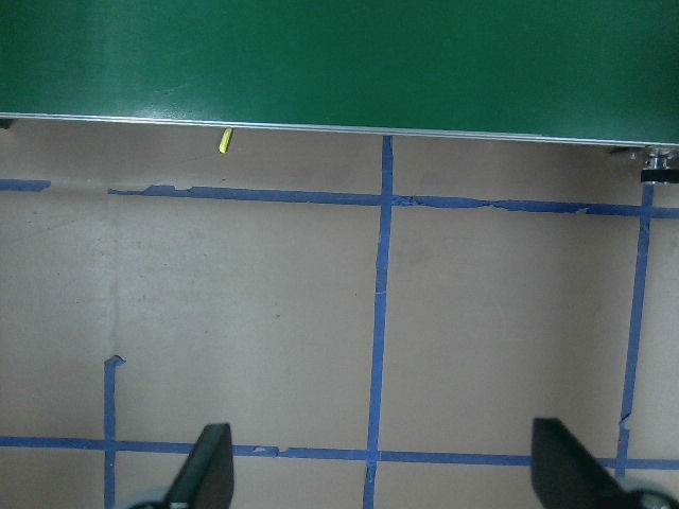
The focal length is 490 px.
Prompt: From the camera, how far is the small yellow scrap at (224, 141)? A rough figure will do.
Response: 0.43m.

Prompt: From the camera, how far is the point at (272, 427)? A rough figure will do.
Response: 0.46m.

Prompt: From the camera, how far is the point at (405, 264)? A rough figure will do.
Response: 0.45m.

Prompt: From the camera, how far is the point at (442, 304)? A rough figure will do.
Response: 0.46m.

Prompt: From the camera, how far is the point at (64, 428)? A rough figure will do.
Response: 0.46m.

